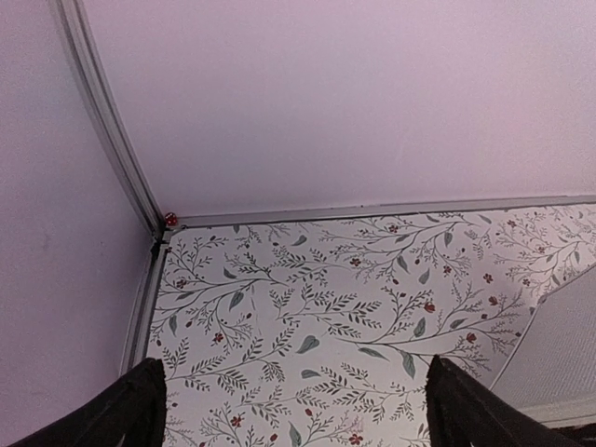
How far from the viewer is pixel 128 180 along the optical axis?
18.04 inches

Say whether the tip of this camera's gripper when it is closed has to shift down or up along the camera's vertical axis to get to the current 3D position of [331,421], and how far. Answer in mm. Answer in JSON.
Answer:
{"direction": "down", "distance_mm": 178}

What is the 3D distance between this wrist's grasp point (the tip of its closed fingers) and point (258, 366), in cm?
30.0

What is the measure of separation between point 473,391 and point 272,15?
38.6cm

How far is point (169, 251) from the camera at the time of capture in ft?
1.591

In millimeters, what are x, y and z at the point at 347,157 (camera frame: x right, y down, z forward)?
(81, -94, 476)

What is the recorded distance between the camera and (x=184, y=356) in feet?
1.213

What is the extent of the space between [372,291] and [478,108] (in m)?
0.318

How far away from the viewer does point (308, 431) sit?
11.94 inches

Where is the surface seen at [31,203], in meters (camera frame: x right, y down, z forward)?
(-0.281, -0.017, 0.257)

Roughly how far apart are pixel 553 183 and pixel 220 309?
68.8cm

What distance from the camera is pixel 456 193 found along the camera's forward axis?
1.749 feet

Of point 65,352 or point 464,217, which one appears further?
point 464,217

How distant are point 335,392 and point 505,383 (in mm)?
195

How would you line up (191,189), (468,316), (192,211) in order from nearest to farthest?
(468,316) → (191,189) → (192,211)

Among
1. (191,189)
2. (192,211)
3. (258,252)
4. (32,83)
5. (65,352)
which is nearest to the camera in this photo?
(32,83)

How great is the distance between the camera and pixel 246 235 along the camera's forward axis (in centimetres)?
50.3

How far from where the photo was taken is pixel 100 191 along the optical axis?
1.294ft

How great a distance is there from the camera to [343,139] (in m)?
0.451

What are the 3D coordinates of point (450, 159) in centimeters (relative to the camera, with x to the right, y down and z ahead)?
(25.8, -9.9, 47.9)

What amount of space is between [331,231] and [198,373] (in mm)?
289

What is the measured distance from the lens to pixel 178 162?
1.544ft

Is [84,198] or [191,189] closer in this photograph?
[84,198]

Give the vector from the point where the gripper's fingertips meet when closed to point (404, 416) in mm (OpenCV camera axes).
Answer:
(127, 177, 212)

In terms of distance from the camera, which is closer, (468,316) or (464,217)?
(468,316)

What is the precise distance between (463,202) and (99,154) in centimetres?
60.9

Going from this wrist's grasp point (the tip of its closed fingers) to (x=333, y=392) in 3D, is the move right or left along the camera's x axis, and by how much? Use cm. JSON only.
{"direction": "right", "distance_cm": 4.5}
